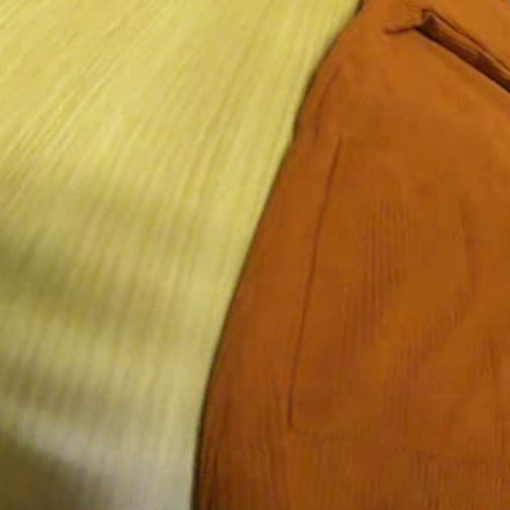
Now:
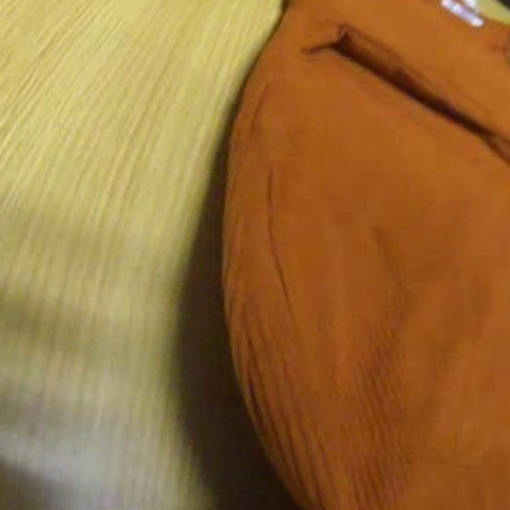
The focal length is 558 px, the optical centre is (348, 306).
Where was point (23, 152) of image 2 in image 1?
[90, 128]
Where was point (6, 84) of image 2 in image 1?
[73, 57]
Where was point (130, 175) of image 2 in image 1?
[208, 159]
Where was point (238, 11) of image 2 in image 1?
out of view
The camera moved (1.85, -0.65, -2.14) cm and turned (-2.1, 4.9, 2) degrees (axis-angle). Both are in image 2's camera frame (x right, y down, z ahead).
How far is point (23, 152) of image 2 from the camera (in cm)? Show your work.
Match in image 1: (90, 128)
Lens distortion: too large to triangulate
Depth ≈ 18.9 cm
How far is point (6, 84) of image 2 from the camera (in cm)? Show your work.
Match in image 1: (73, 57)
Lens distortion: too large to triangulate
Depth ≈ 19.1 cm
